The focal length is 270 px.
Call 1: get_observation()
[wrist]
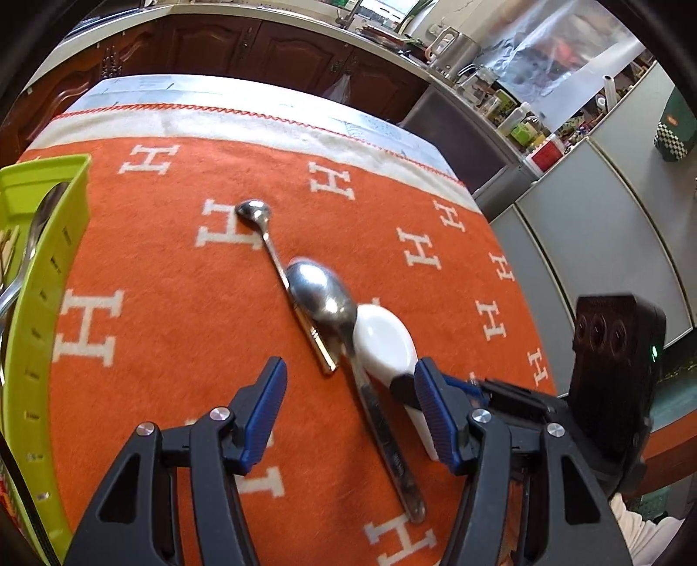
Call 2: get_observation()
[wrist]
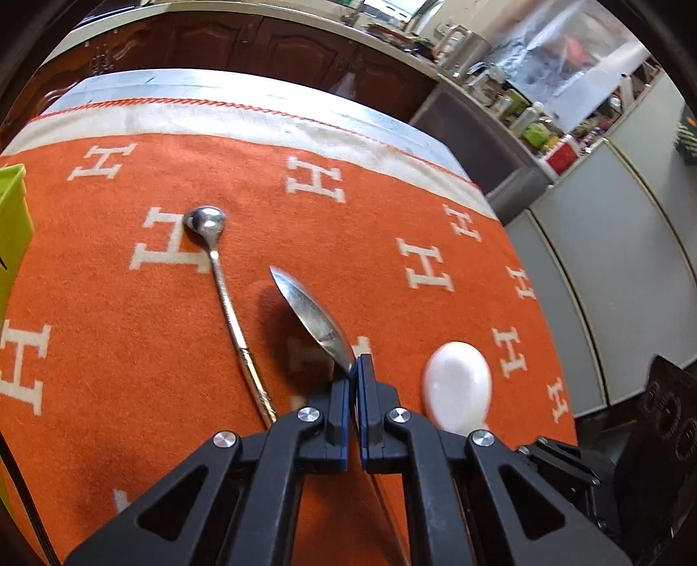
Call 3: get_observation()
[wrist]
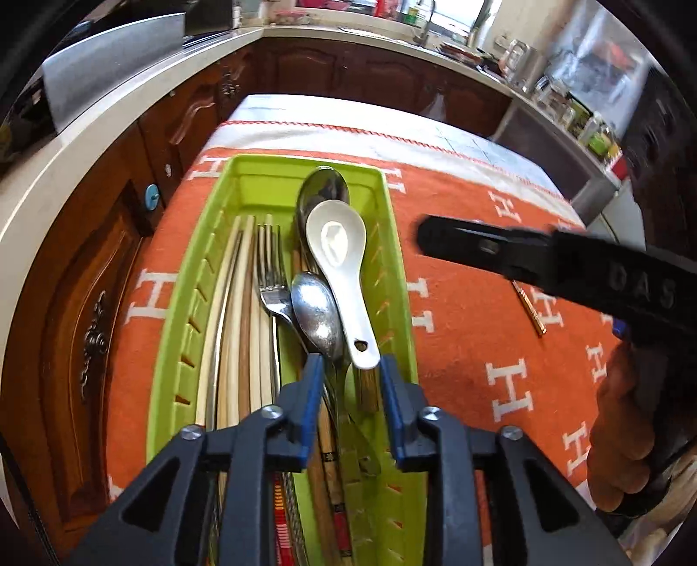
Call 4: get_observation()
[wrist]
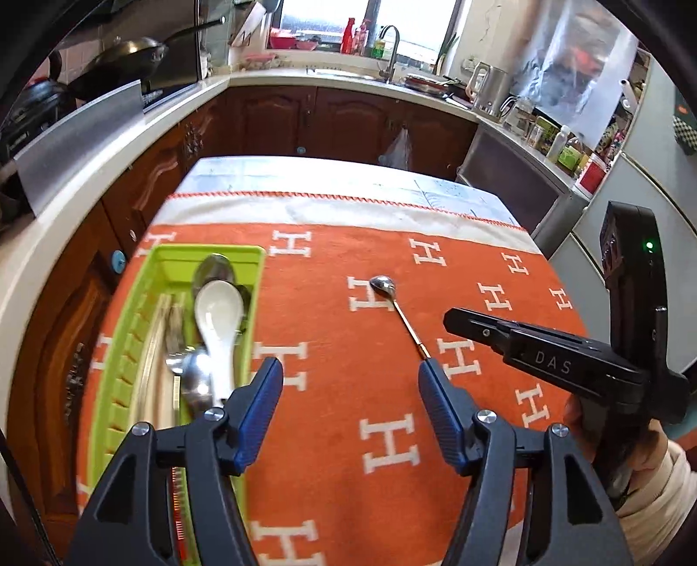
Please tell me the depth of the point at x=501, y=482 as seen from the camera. 4.7cm.
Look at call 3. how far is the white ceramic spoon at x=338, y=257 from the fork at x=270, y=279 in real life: 4.5cm.
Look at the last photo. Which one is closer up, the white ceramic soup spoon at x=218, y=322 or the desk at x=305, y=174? The white ceramic soup spoon.
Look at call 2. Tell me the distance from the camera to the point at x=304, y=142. 21.4cm.
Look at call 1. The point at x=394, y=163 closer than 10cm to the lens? No.
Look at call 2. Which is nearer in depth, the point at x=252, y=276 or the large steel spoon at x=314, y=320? The large steel spoon at x=314, y=320.
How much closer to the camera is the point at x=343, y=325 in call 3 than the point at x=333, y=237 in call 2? 2.9cm.
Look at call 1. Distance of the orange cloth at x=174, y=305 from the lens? 12.9cm.
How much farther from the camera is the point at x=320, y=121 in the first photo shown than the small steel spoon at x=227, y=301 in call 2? 19.1cm.
